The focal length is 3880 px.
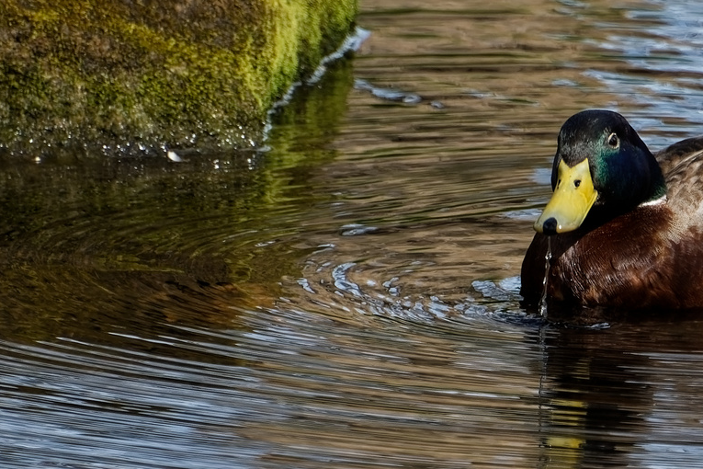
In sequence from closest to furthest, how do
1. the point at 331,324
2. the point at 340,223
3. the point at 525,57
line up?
the point at 331,324 < the point at 340,223 < the point at 525,57

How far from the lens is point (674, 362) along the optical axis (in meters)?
12.8

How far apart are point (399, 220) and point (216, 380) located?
12.4ft

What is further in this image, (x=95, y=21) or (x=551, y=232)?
(x=95, y=21)

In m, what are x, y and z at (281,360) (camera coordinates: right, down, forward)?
(-0.22, 0.40, 12.37)

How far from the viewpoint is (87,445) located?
35.4 ft

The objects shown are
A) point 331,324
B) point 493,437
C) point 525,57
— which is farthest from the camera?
point 525,57

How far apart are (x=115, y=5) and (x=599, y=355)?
5778 millimetres

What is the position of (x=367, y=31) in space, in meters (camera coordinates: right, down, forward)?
(0.09, -1.17, 22.49)

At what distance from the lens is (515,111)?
1890 centimetres

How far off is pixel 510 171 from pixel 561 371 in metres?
4.57

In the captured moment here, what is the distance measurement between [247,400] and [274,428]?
0.49 m

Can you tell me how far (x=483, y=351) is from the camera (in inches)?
504

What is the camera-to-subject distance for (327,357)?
1248cm

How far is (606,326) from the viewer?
1363cm

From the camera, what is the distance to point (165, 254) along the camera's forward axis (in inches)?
580

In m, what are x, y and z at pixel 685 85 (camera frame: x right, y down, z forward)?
(1.69, -0.75, 19.52)

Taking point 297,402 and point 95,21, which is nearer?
point 297,402

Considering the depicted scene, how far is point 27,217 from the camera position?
15.6m

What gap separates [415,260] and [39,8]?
12.6 feet

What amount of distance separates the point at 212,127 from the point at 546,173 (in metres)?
1.92

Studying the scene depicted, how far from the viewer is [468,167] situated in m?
17.1

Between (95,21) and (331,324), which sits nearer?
(331,324)
